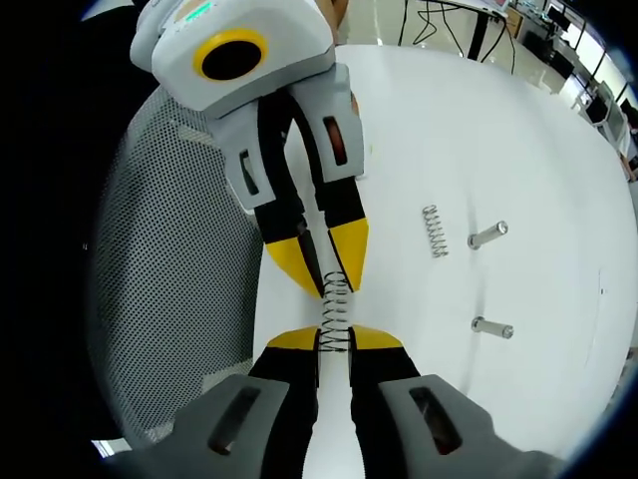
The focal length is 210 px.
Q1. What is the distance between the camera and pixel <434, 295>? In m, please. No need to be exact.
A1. 0.18 m or so.

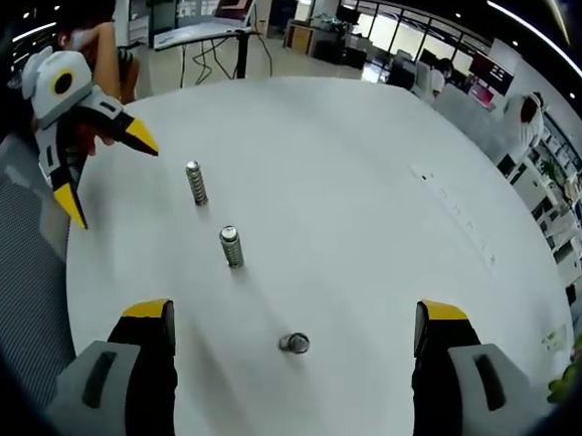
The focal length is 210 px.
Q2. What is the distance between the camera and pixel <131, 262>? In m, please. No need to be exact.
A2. 0.18 m or so.

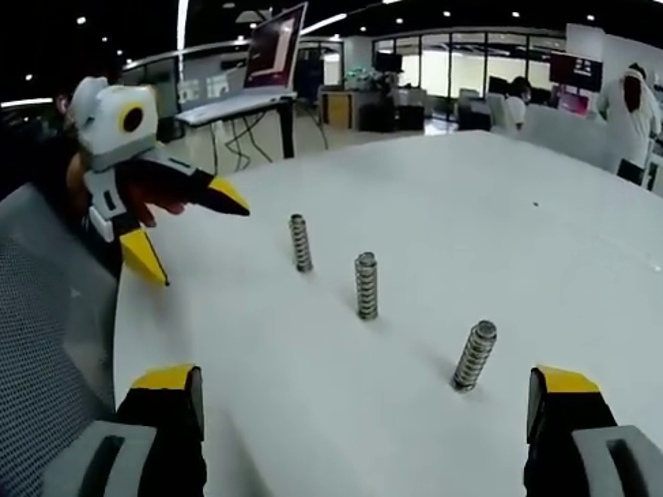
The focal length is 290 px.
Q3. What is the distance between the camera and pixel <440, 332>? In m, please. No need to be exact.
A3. 0.20 m or so.

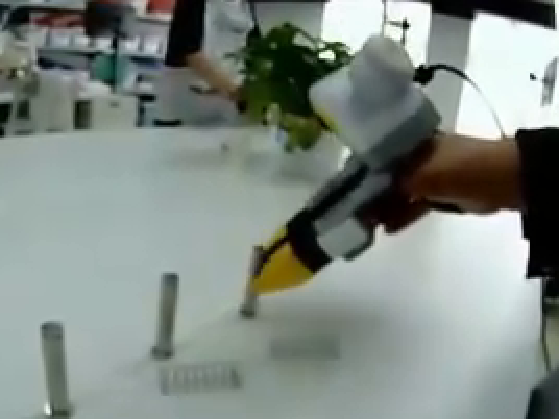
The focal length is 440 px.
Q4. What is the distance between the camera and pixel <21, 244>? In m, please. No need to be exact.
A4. 0.40 m or so.

